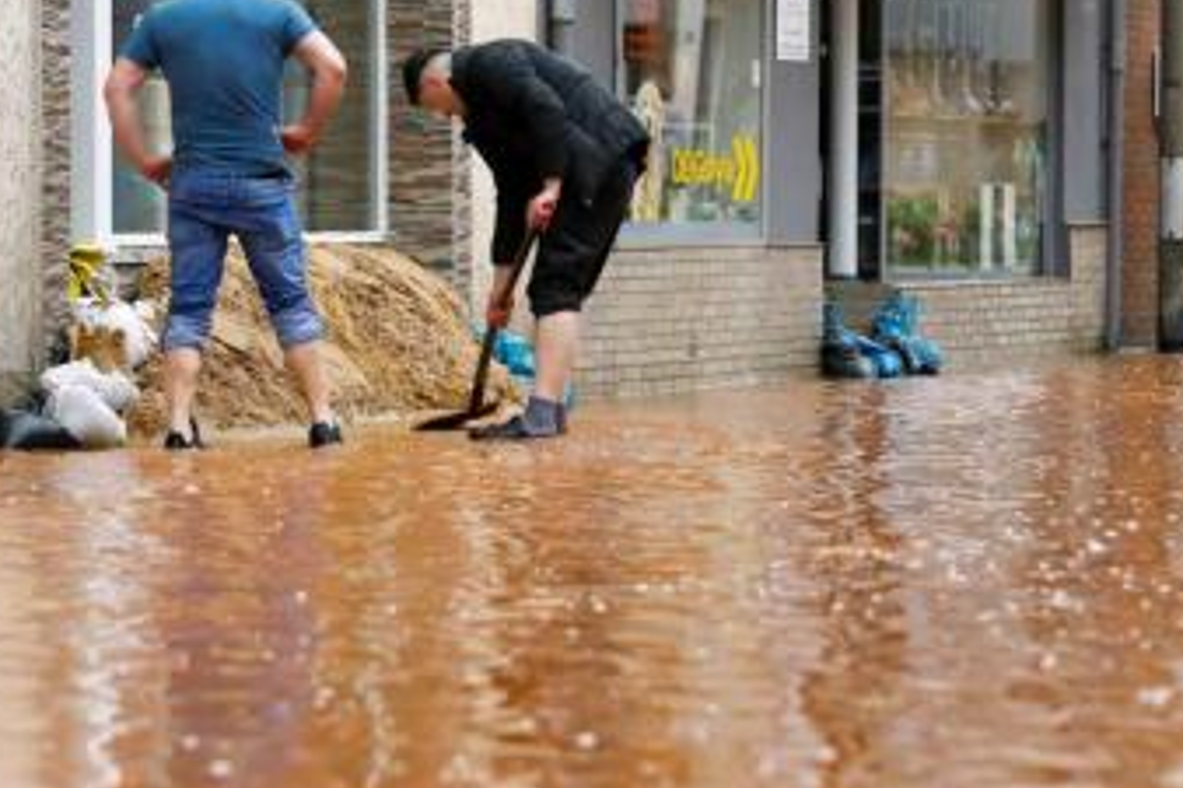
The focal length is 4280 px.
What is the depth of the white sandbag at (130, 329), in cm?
1503.5
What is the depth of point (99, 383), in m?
14.688
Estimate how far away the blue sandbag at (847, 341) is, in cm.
2126.6
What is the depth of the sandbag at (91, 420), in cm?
1446.9
